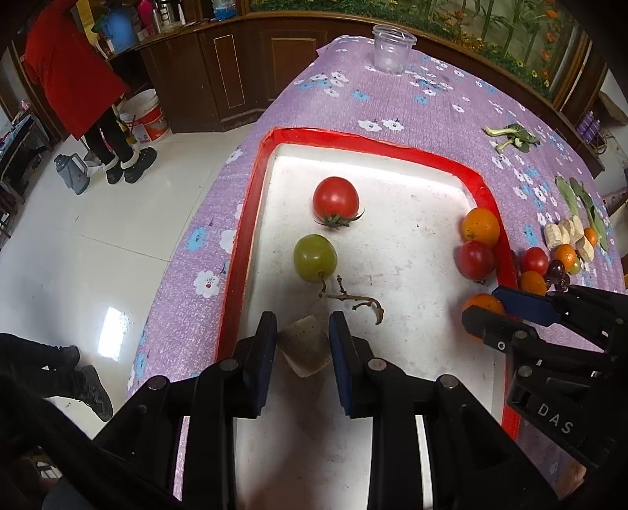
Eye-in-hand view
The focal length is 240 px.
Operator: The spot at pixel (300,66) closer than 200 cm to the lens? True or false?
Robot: true
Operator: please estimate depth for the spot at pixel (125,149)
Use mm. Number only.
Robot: 1067
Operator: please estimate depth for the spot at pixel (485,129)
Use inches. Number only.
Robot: 9.9
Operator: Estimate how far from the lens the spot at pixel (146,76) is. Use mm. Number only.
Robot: 1177
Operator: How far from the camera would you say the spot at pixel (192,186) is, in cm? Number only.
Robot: 117.3
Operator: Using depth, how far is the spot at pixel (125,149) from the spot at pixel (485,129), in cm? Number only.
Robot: 164.1
